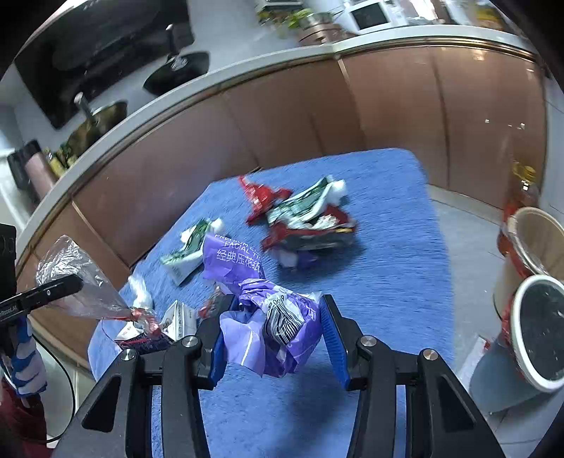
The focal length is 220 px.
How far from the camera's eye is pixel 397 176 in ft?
1.017

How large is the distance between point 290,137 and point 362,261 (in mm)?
674

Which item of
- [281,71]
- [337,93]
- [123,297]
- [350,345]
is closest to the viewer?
[350,345]

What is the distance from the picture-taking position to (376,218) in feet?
0.864

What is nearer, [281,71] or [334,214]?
[334,214]

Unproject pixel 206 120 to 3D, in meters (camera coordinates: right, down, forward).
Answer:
(-0.224, -0.387, 0.567)

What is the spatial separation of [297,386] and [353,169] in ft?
1.197

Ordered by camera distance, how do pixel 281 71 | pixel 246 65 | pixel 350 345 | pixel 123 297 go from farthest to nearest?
1. pixel 281 71
2. pixel 246 65
3. pixel 123 297
4. pixel 350 345

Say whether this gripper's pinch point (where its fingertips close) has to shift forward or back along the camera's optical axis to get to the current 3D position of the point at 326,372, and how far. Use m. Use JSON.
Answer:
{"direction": "forward", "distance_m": 0.028}

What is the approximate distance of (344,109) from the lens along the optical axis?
0.820 meters

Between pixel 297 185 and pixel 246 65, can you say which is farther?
pixel 246 65

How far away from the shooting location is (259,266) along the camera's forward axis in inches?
4.99

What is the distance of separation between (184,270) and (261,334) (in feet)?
0.901

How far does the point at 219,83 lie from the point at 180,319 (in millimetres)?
675

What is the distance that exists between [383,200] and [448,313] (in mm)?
189

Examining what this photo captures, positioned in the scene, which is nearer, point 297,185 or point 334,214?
point 334,214

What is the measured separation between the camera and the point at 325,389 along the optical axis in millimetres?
145

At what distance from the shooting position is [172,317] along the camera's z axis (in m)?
0.220

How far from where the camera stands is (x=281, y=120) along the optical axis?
0.700 metres

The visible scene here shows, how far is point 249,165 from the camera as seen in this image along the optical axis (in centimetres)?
70.9

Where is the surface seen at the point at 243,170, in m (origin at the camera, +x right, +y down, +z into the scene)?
(-0.119, -0.256, 0.705)

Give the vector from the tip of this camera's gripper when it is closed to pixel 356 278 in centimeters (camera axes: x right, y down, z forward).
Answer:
(7.9, -0.3, 8.4)

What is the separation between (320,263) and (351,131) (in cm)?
90.7

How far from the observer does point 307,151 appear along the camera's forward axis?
0.811m

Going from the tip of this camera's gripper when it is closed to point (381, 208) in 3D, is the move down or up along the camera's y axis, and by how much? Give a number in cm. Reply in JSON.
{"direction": "up", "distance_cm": 8.7}

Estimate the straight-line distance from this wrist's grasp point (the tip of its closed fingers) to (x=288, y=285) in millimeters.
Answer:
116

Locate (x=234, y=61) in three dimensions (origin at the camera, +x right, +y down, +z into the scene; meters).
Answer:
(-0.261, -1.090, 0.924)
